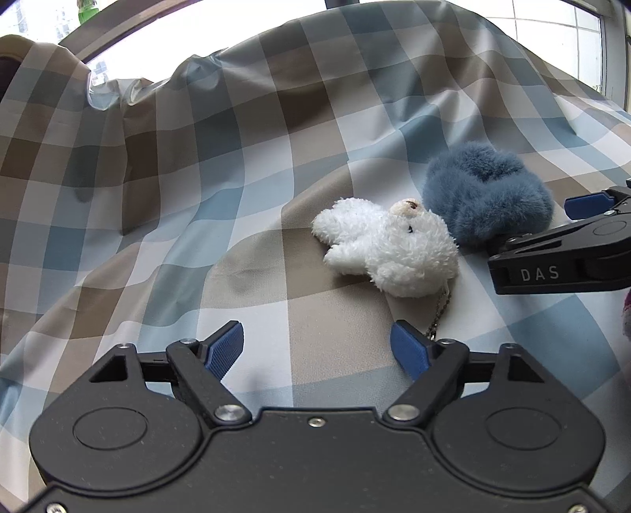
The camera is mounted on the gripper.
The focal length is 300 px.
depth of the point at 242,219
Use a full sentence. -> The camera is separated from the point at 242,219 by 28.2 cm.
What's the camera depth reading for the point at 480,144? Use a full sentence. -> In camera coordinates, the point at 480,144 has a depth of 20.2 cm.
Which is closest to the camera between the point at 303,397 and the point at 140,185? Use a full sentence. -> From the camera's viewpoint, the closer of the point at 303,397 and the point at 140,185 is the point at 303,397.
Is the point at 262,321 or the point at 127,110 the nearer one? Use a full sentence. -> Out of the point at 262,321 and the point at 127,110, closest to the camera is the point at 262,321.
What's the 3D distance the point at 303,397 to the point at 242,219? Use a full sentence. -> The point at 303,397 and the point at 242,219 sit about 19.2 cm from each other.
